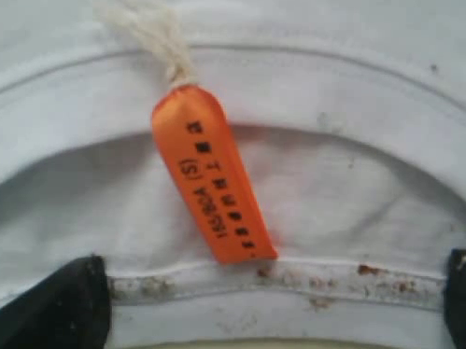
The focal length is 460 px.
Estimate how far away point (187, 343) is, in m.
0.133
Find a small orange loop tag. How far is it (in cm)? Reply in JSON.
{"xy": [193, 139], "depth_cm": 9.2}
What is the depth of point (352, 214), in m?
0.116
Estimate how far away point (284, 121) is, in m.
0.108
